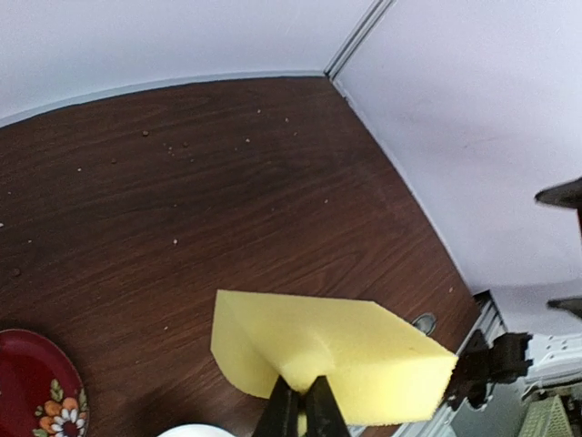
Which is nearer in depth, pixel x=112, y=34 or pixel x=526, y=52?
Pixel x=112, y=34.
am i right that pixel x=365, y=91 is further from camera than pixel x=119, y=390
Yes.
Estimate how far from the lens pixel x=63, y=176 is. No need to be exact.
0.34 m.
How far back from the lens is pixel x=390, y=244? No need to be exact.
0.56 m.
Next, the distance between pixel x=390, y=244 and pixel x=526, y=52. No need to be exact.
0.48 m.
depth of pixel x=447, y=63
No need to be exact.
0.55 m.
